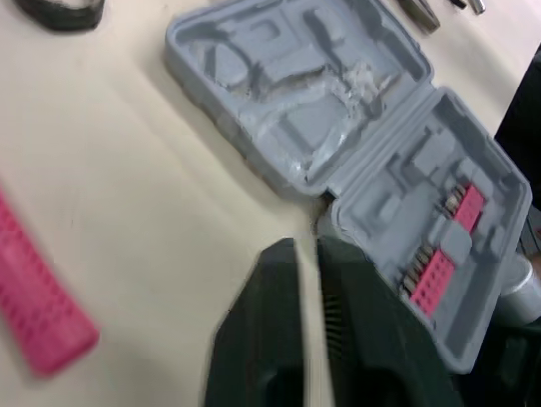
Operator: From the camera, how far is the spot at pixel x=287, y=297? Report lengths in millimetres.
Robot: about 69 millimetres
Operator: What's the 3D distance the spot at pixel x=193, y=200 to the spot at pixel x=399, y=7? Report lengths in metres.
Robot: about 0.316 metres
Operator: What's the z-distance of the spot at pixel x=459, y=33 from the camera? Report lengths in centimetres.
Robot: about 43.0 centimetres
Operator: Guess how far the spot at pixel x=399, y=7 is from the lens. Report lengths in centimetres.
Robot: about 38.8 centimetres
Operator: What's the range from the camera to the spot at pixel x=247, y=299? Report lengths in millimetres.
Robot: about 74 millimetres
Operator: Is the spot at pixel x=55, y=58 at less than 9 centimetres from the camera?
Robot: no
